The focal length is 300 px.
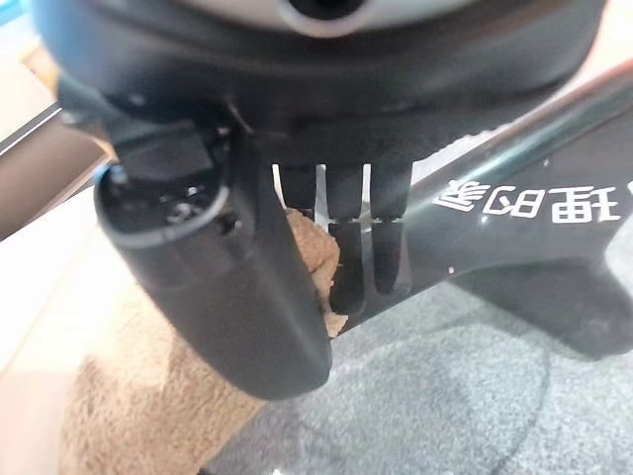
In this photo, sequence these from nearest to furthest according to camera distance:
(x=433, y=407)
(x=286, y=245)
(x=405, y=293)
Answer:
(x=286, y=245)
(x=405, y=293)
(x=433, y=407)

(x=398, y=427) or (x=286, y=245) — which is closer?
(x=286, y=245)

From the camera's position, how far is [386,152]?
6.9 centimetres

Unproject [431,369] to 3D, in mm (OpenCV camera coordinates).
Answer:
(178, 187, 459)

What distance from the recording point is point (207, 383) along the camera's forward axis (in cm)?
8.9

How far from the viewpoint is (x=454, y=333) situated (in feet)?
1.59

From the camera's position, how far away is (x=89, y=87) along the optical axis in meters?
0.05

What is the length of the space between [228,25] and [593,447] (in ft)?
1.63

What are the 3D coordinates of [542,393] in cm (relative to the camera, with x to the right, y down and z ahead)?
(28.8, 18.5, 37.8)

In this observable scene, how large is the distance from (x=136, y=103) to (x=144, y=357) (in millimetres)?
73

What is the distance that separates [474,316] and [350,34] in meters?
0.54

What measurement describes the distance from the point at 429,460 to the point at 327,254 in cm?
40.6

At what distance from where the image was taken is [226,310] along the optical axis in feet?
0.20

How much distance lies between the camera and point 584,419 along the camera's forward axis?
1.130 ft

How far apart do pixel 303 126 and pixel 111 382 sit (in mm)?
91

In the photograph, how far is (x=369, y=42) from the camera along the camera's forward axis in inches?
1.68

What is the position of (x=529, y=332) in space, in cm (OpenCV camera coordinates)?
(31.4, 12.4, 43.9)

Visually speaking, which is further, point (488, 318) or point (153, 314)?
point (488, 318)

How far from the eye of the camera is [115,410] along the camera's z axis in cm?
8.5

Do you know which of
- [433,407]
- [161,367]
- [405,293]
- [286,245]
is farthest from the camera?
[433,407]

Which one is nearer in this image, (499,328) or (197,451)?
(197,451)

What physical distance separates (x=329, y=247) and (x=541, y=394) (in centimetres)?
43.8

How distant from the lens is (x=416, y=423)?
16.22 inches
